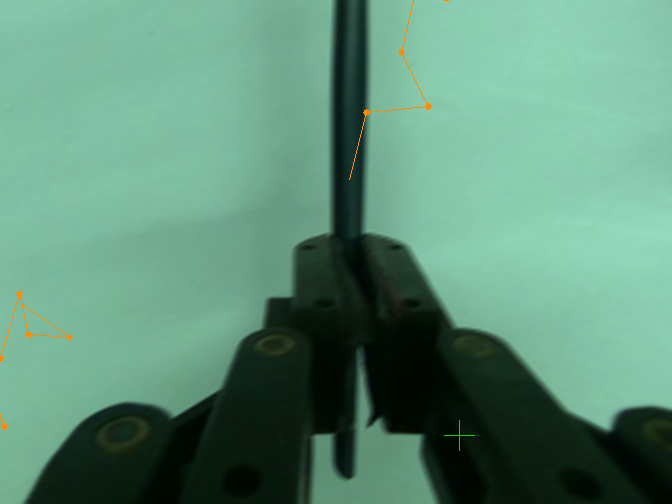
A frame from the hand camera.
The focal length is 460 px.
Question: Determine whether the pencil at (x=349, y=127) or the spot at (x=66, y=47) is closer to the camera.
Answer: the pencil at (x=349, y=127)

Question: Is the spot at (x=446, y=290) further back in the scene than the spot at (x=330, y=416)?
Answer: yes

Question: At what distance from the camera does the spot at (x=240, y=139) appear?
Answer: ~12.8 centimetres

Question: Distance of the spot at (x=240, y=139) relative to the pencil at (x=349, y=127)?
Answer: ~5.3 centimetres

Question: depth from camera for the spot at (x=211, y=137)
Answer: ~12.7 centimetres

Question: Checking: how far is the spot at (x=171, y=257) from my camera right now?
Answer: ~12.7 centimetres

